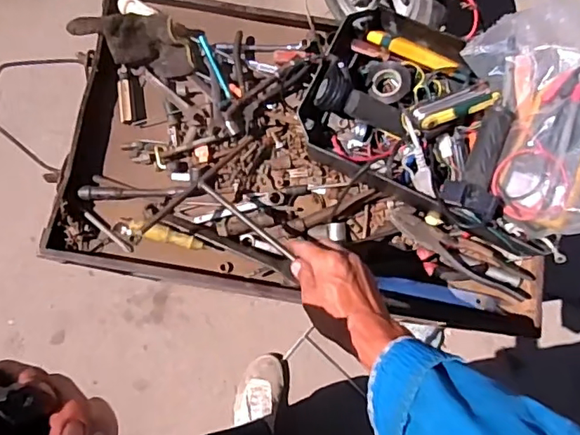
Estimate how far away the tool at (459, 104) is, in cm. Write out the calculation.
Opposite edges: (414, 125), (497, 93)
Actual size across the view ≈ 11.4 cm
Apparent size = √((497 − 414)² + (125 − 93)²) = 89 px
Focal length ≈ 540 px
Distance from the camera = focal length × actual size ÷ apparent size = 540 × 11.4 ÷ 89 = 69.2 cm
